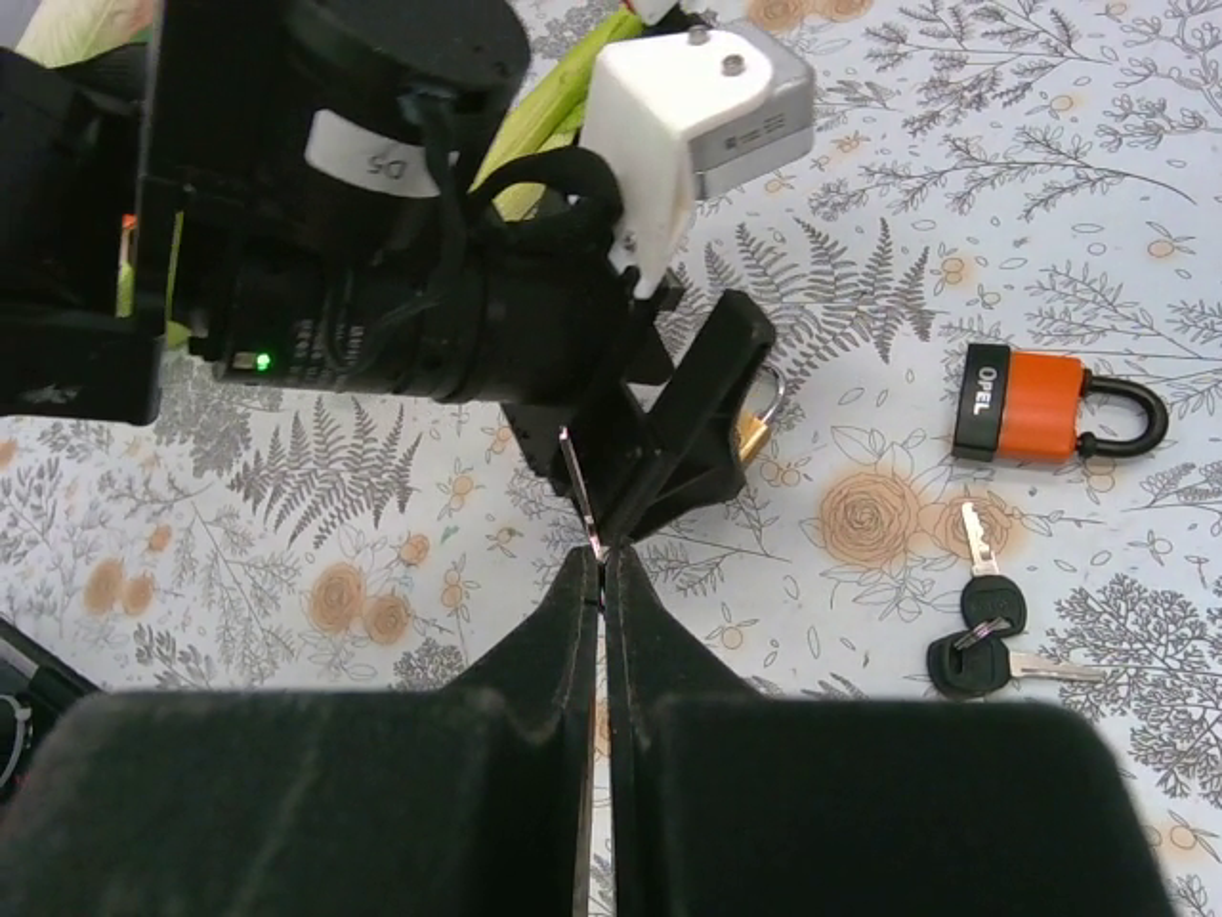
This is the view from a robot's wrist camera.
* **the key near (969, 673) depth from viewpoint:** 27.2 centimeters
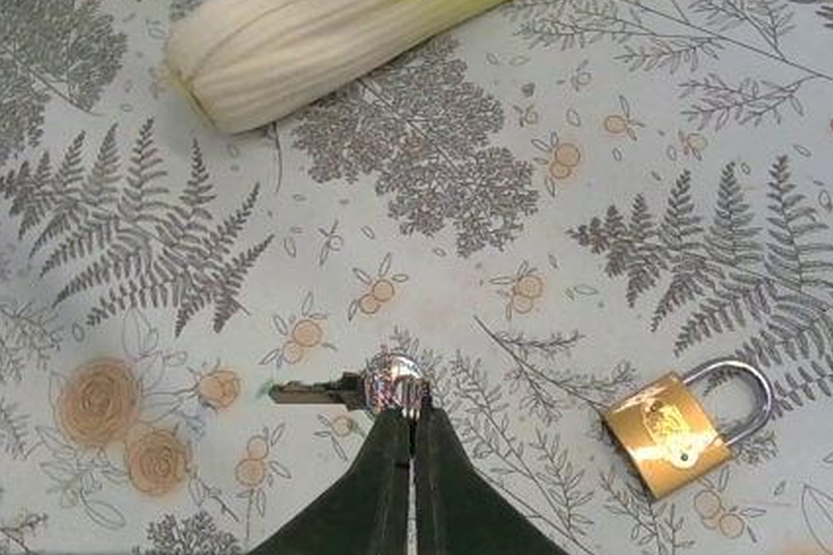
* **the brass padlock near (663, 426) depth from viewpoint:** 27.2 centimeters
